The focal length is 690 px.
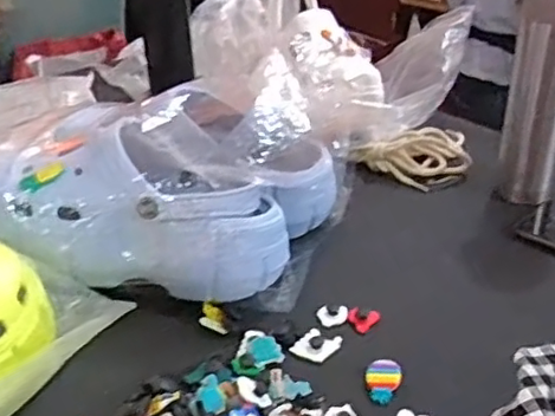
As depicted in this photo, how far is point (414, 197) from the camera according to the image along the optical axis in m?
0.708

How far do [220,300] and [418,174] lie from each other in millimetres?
306

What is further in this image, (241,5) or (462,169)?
(241,5)

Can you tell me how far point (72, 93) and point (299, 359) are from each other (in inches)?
20.98

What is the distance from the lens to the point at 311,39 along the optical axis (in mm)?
828

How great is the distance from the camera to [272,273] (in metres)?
0.544

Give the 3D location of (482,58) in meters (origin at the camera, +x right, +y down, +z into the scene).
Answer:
(0.419, -0.297, 1.400)

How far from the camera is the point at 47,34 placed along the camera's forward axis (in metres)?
1.504

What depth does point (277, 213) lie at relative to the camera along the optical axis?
0.554m

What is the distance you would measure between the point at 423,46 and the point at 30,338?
0.544 meters

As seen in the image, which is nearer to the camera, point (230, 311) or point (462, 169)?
point (230, 311)

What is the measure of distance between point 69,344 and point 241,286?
13.1 centimetres

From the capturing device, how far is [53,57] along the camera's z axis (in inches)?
56.65

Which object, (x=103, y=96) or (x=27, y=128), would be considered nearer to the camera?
(x=27, y=128)

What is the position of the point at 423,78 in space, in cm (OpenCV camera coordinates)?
(17.0, -14.5, 79.8)

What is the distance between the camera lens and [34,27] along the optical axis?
4.881 ft

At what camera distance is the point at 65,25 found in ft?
4.979

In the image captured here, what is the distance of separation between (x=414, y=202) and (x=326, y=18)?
27.6 centimetres

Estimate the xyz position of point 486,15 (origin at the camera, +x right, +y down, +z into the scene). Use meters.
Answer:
(0.423, -0.378, 1.390)

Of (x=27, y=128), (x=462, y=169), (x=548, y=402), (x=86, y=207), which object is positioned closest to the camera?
(x=548, y=402)

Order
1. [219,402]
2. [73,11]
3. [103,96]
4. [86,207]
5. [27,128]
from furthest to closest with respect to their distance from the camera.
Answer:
1. [73,11]
2. [103,96]
3. [27,128]
4. [86,207]
5. [219,402]

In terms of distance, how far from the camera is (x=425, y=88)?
2.617 ft

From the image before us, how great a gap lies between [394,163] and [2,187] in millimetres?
384
